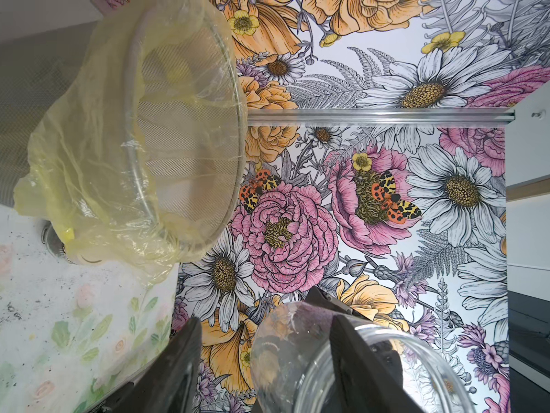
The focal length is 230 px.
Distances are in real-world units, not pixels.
Query: The spot at 476,216 to the spot at 476,100, how far? Use a full sentence.
Result: The spot at 476,216 and the spot at 476,100 are 30.9 cm apart.
Query: The spot at 139,206 vs the spot at 355,129, which is nearer the lens? Use a full sentence.
Result: Looking at the spot at 139,206 and the spot at 355,129, the camera sits closer to the spot at 139,206.
Query: distance from the spot at 298,113 to the spot at 120,350? Use a full sentence.
Result: The straight-line distance between the spot at 298,113 and the spot at 120,350 is 78.5 cm.
Query: Compute the norm of the vector from the spot at 355,129 to the spot at 139,206. Use a full sentence.
Result: distance from the spot at 355,129 to the spot at 139,206 is roughly 74.6 cm
